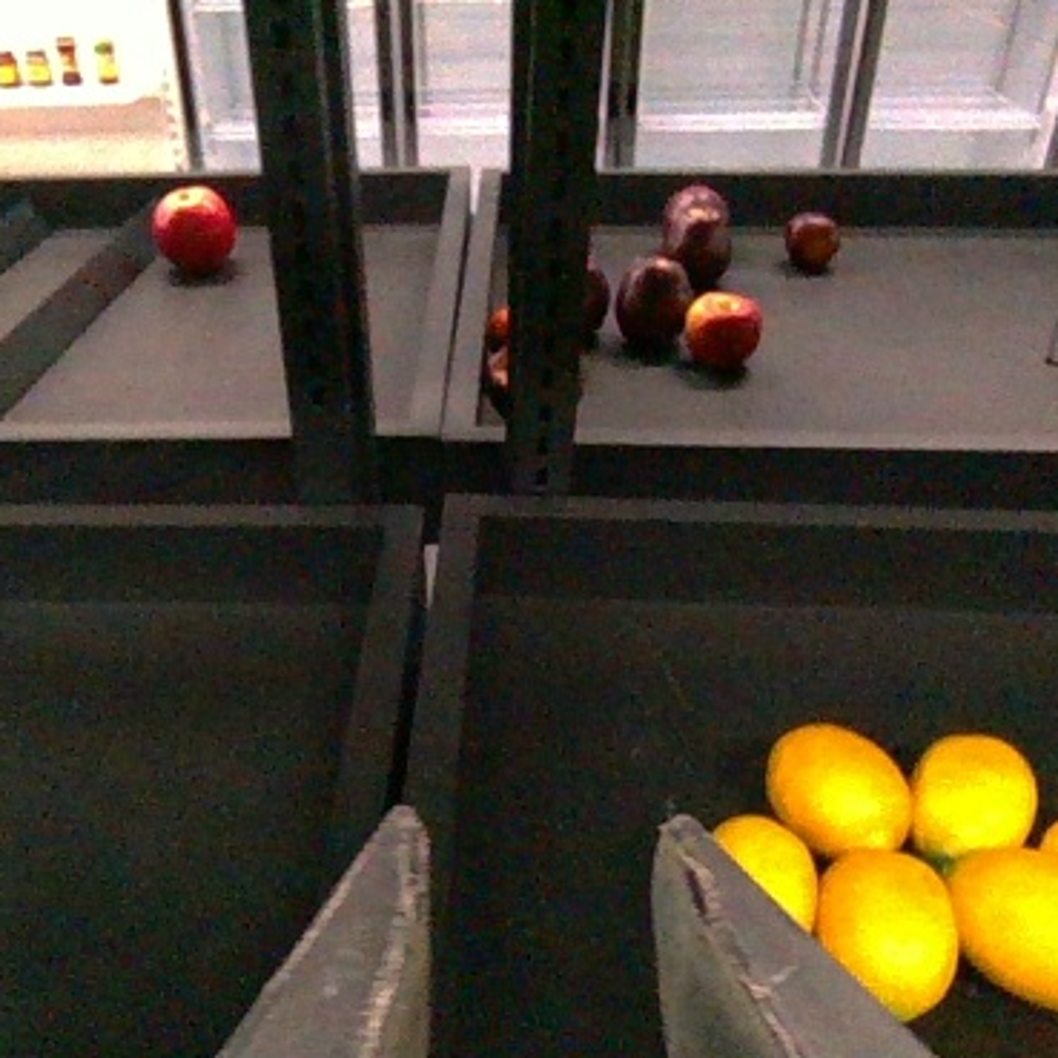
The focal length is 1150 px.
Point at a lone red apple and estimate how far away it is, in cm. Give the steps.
Pixel: (199, 227)
Edges: (193, 187), (193, 279)
Size in the image = 279 − 187 = 92 px
Physical size ≈ 10.7 cm
Distance = focal length × physical size / size in the image = 1150 × 10.7 / 92 = 133.8 cm
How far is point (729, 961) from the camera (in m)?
0.079
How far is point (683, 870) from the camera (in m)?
0.091
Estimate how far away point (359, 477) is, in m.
0.838
